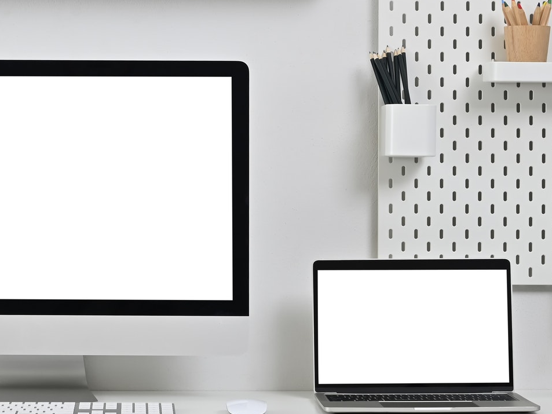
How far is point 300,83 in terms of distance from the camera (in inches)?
64.7

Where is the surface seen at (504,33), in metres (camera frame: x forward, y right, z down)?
(1.64, 0.42, -0.32)

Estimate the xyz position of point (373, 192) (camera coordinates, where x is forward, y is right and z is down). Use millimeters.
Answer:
(1657, 182, -27)

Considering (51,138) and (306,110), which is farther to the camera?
(306,110)

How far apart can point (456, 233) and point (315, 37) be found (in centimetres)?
45

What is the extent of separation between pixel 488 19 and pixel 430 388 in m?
0.69

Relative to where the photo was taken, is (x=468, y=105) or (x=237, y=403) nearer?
(x=237, y=403)

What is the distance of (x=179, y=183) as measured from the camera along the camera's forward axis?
141cm

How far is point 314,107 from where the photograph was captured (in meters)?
1.65

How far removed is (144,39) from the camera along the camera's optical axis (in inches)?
63.5

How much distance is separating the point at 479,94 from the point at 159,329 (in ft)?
2.45

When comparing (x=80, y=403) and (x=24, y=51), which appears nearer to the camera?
(x=80, y=403)

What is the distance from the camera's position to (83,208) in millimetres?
1391

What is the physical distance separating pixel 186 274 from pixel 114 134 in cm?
26

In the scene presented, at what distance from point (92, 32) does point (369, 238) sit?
0.65m

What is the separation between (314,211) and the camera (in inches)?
64.9

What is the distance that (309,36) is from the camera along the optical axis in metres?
1.64

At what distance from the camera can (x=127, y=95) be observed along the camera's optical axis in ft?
4.58

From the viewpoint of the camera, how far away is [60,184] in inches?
54.7

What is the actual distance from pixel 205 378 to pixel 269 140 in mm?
463

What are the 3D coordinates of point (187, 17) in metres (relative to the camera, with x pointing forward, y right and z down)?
(1.62, -0.16, -0.36)
